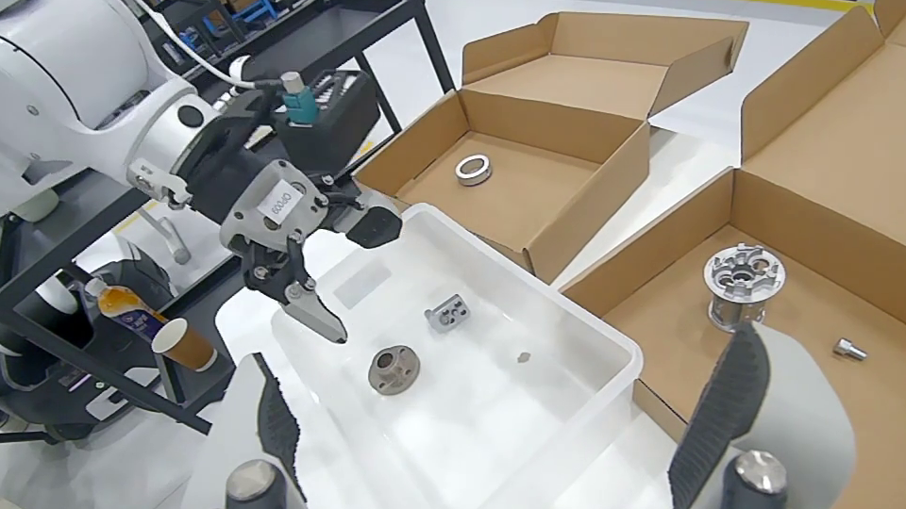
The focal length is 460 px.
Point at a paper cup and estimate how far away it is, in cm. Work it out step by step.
Position in the image: (176, 340)
Opposite edges: (162, 328), (205, 369)
Size in the image = √((205 - 162)² + (369 - 328)²) = 59 px
Real size ≈ 11.3 cm
Depth = focal length · real size / size in the image = 460 · 11.3 / 59 = 88.1 cm
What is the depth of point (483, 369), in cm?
43.8
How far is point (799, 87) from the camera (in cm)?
39.0
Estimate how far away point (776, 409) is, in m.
0.078
